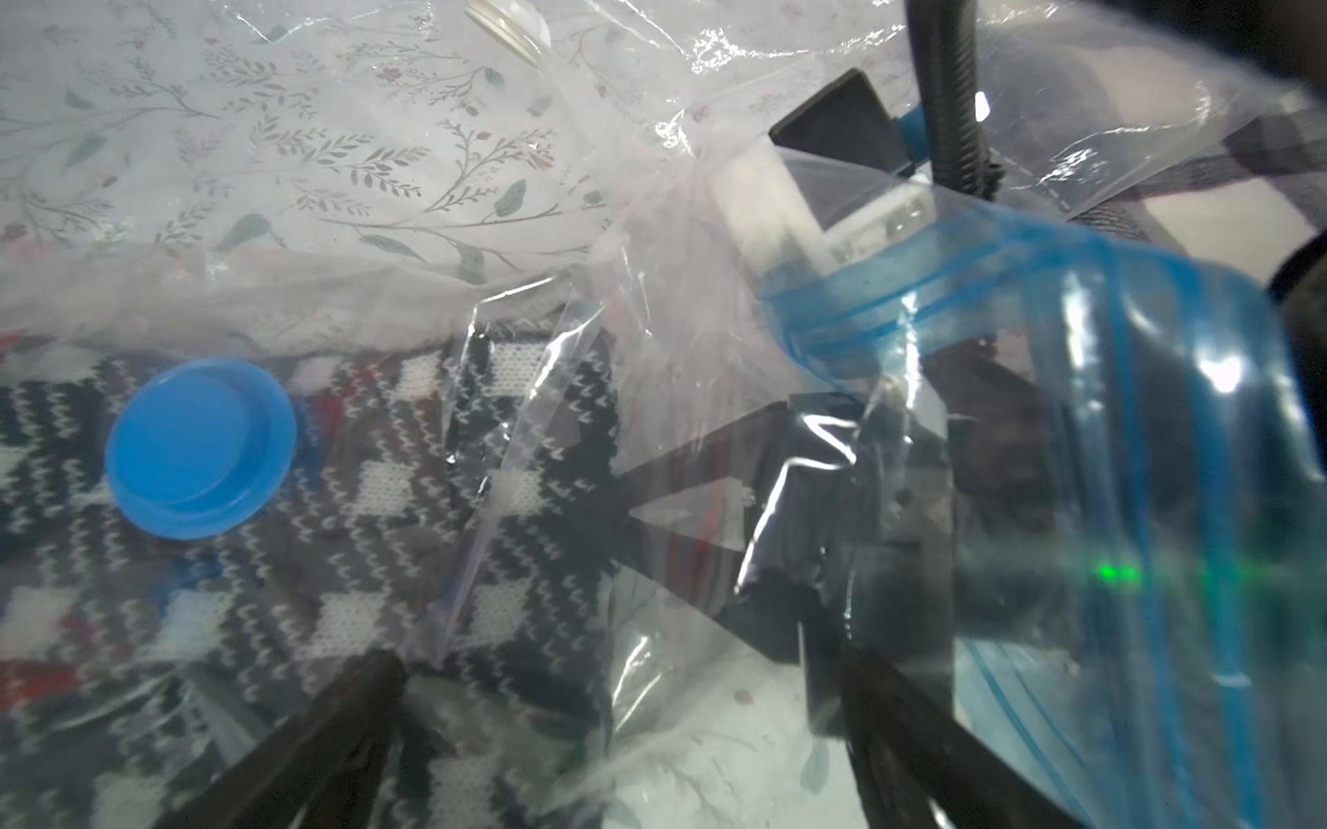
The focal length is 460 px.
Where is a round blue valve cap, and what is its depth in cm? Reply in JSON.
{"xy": [202, 447], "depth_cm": 13.0}
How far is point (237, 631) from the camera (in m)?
0.130
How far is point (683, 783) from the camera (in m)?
0.168
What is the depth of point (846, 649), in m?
0.097
